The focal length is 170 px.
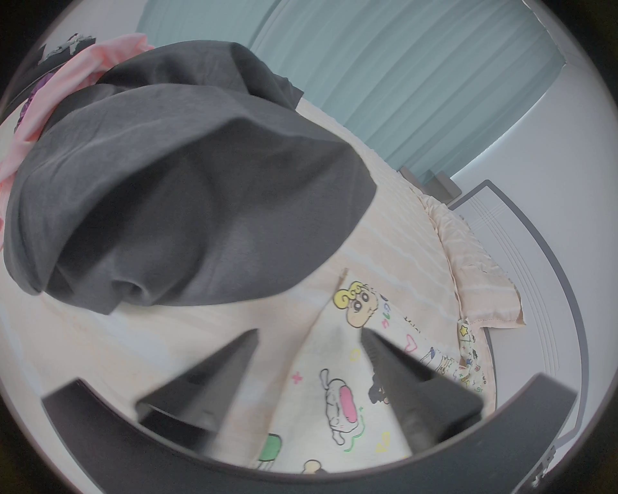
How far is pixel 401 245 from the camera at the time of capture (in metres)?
0.29

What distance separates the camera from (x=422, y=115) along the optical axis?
81.3 cm

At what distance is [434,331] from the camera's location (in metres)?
0.21

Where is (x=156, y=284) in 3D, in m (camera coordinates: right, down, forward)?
(-0.060, 0.015, 0.051)

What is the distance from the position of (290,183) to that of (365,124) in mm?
1279

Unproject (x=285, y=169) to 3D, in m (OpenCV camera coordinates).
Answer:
(-0.008, -0.028, 0.057)

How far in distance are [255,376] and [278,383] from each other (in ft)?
0.05

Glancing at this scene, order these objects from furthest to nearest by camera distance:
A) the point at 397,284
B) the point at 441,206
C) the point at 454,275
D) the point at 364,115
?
the point at 364,115, the point at 441,206, the point at 454,275, the point at 397,284

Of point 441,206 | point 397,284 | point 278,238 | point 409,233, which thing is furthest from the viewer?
point 441,206

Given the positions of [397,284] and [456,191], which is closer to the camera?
[397,284]

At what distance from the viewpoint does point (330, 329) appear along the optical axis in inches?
4.54

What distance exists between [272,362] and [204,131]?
4.55 inches

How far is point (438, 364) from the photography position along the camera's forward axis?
0.17 meters

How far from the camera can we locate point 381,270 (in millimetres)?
209

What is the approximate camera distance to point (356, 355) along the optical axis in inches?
4.56

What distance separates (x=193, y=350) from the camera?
0.07 meters

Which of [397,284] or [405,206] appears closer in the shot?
[397,284]

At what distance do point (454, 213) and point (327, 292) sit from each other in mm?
978

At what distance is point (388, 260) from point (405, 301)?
0.209 feet

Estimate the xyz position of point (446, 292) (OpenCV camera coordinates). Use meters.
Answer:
(0.339, 0.111, 0.328)

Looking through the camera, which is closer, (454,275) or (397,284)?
(397,284)

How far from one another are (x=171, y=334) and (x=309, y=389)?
0.295 ft

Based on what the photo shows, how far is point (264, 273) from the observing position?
8.2 centimetres
